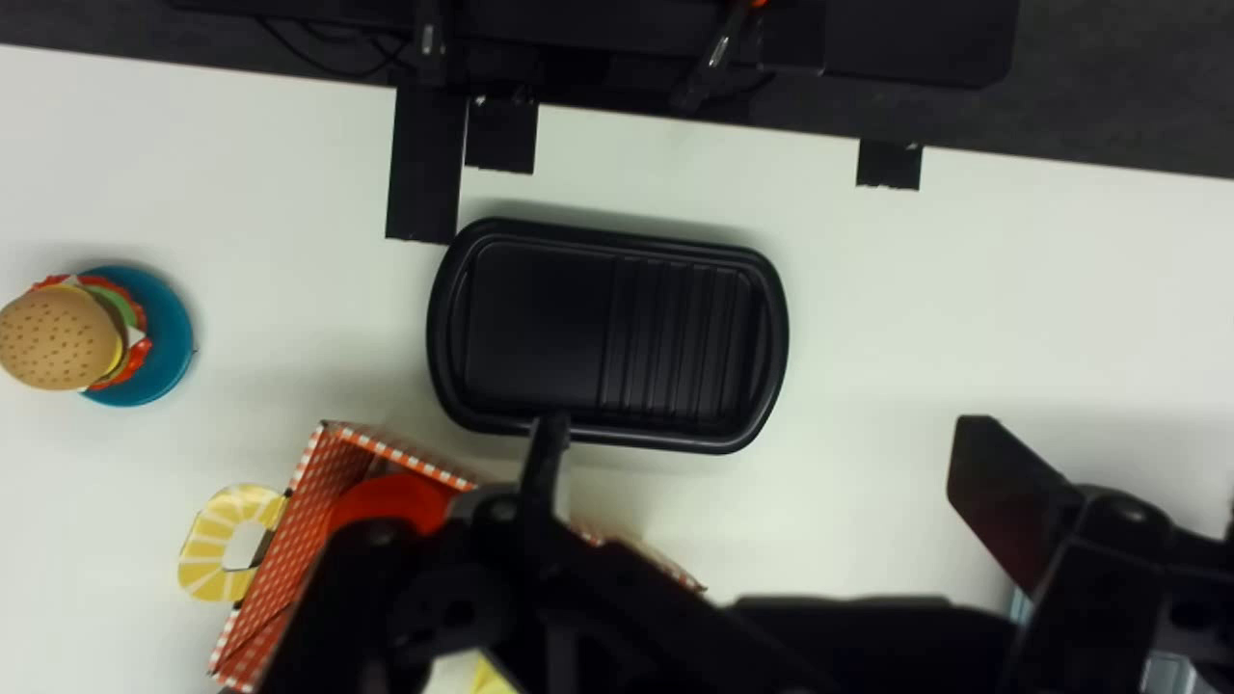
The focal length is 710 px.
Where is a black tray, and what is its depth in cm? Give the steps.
Pixel: (619, 329)
Edge pixels: (428, 319), (785, 353)
Size in the image = √((785 − 428)² + (353 − 319)²) = 359 px
True size ≈ 25.4 cm
Distance = focal length × true size / size in the image = 710 × 25.4 / 359 = 50.2 cm
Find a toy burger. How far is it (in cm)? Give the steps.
Pixel: (96, 335)
Edge pixels: (96, 268), (96, 400)
Size in the image = 400 − 268 = 132 px
True size ≈ 9.1 cm
Distance = focal length × true size / size in the image = 710 × 9.1 / 132 = 48.9 cm
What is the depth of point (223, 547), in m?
0.410
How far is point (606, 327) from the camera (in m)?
0.525
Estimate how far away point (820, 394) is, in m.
0.547
